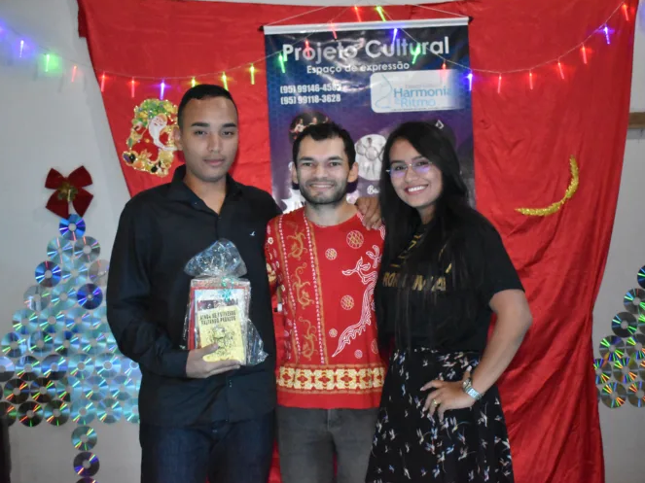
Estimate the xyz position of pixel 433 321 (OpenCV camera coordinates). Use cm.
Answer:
(30, 22, 178)

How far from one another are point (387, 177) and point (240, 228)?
483 mm

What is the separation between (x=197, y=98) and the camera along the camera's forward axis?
2.01 meters

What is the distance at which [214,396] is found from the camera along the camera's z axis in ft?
6.34

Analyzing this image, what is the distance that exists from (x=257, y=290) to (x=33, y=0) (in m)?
2.01

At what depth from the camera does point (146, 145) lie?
2969 millimetres

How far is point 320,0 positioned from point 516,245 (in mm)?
1492

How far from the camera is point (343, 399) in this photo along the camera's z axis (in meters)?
1.94

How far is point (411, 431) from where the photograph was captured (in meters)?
1.79

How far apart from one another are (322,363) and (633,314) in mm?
1986

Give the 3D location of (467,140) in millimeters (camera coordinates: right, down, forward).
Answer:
(674, -471, 3044)

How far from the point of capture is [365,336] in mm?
1966

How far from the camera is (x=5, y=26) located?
3.06m

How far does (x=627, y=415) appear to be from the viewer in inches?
128

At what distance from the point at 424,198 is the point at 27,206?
82.2 inches

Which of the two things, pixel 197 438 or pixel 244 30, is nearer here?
pixel 197 438

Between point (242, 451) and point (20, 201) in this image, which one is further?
point (20, 201)

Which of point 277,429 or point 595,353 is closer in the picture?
point 277,429

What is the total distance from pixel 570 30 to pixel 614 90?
348 mm

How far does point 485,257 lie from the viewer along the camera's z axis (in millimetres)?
1739

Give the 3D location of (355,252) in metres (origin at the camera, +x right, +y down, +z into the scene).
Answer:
(0.10, 0.03, 2.00)
